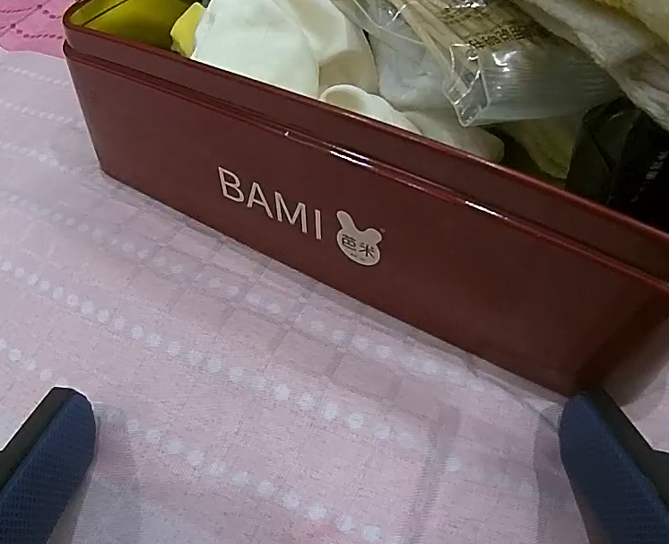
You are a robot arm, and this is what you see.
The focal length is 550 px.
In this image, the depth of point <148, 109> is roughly 0.123 metres.
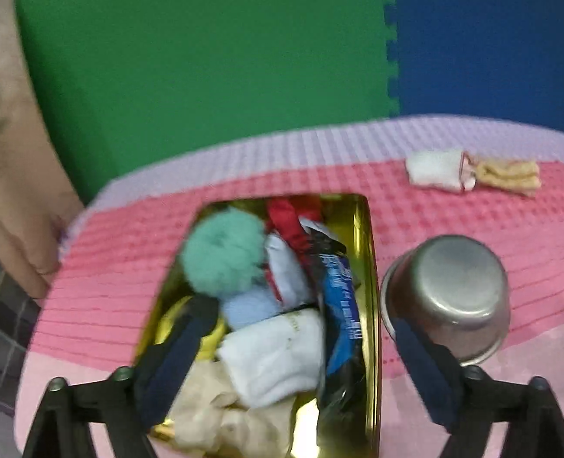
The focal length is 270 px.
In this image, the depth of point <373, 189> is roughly 0.325 metres.
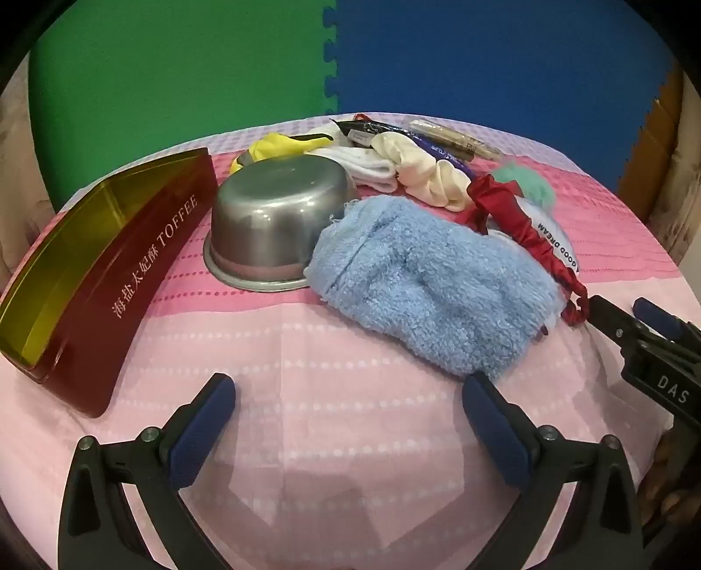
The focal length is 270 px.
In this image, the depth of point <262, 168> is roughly 0.162 metres.
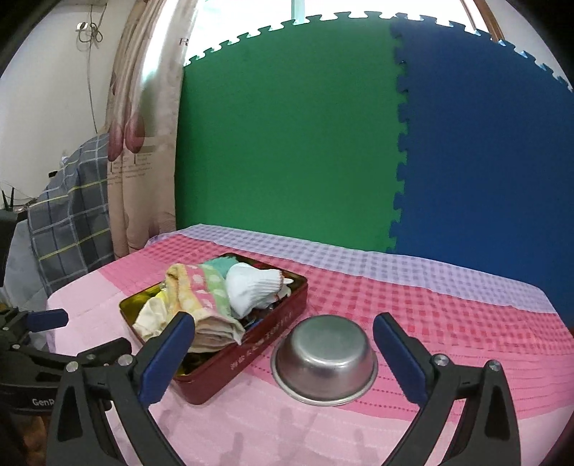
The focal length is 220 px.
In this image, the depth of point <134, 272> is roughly 0.414 metres.
